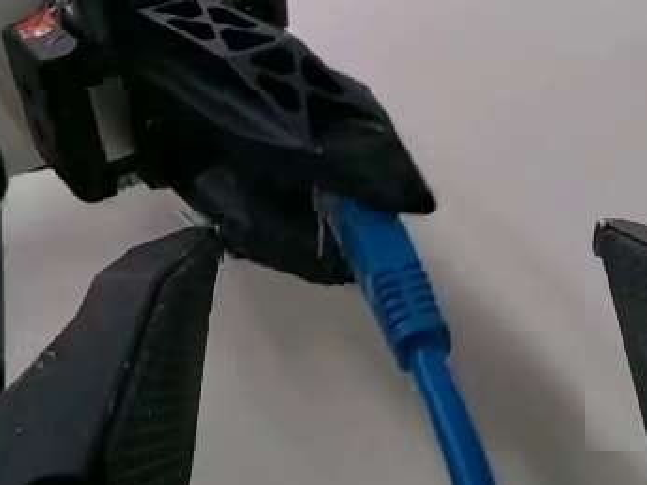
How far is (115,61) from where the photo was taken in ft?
0.512

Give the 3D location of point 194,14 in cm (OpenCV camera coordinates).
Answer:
(-2.7, -4.9, 15.4)

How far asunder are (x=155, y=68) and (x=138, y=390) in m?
0.098

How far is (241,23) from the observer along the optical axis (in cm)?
14.5

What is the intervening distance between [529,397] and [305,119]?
118 mm

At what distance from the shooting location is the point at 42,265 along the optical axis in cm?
32.6

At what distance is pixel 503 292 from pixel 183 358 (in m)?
0.160

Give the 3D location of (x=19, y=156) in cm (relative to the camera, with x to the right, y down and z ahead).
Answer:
(-7.6, -2.2, 18.6)

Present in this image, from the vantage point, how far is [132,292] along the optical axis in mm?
77

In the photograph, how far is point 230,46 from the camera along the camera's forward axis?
14.0cm

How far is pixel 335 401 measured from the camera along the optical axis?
22.3cm

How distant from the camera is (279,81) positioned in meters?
0.125

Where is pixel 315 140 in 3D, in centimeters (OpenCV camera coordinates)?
(-0.1, -1.7, 12.0)

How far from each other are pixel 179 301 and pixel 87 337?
0.012 meters

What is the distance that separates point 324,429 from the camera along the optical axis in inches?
8.55

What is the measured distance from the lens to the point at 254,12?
6.36 inches
